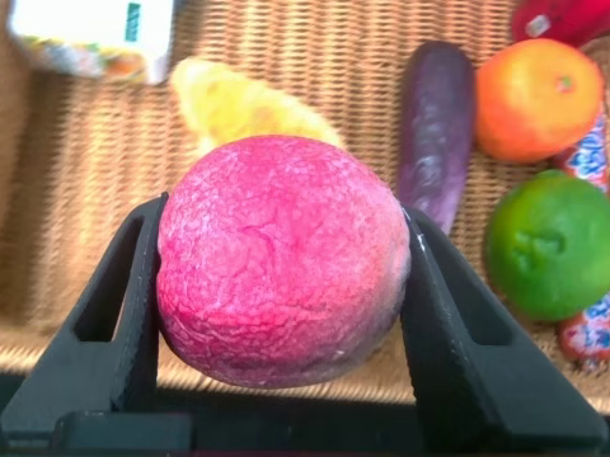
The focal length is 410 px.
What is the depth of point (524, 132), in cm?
24.0
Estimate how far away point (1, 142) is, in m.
0.22
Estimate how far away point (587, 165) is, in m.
0.27
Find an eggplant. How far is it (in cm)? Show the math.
Location: (439, 102)
Edge pixels: (400, 134), (473, 138)
Apparent span = sqrt((473 - 400)**2 + (138 - 134)**2) = 73 px
Actual span ~ 4.0 cm
Depth = focal length * actual span / apparent span = 410 * 4.0 / 73 = 22.5 cm
